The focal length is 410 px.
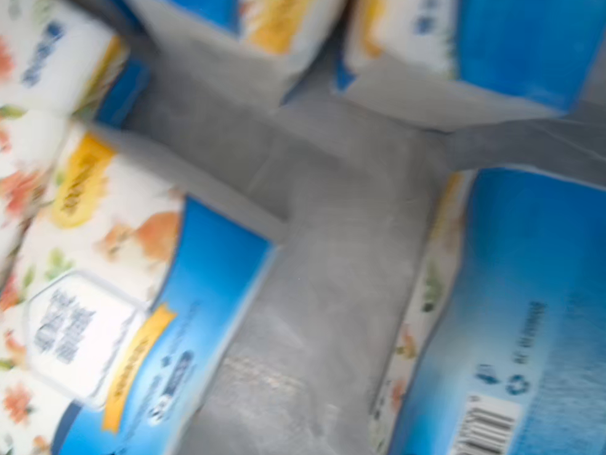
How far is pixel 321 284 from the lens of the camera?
0.736 feet

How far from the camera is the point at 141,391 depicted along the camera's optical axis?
5.97 inches

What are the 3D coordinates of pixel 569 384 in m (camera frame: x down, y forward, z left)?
(0.054, 0.161, -0.096)

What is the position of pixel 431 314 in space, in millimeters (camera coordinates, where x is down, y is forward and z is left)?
(37, 192, -56)

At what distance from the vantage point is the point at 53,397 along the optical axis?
0.150 metres

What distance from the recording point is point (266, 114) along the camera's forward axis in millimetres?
213

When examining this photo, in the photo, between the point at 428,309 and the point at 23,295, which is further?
the point at 428,309

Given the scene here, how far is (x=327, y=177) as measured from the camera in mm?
219

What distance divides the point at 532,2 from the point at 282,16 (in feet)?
0.232

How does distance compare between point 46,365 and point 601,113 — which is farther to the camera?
point 601,113

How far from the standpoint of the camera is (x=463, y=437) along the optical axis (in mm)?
162

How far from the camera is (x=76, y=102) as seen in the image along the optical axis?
0.144 meters

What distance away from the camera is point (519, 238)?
6.21 inches

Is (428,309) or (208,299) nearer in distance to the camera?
(208,299)

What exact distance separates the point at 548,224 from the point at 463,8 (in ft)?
0.250

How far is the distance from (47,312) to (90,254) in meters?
0.028

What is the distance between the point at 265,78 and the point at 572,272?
12.7cm

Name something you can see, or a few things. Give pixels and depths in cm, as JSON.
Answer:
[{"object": "barcode-up pack", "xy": [574, 361], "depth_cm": 16.0}]
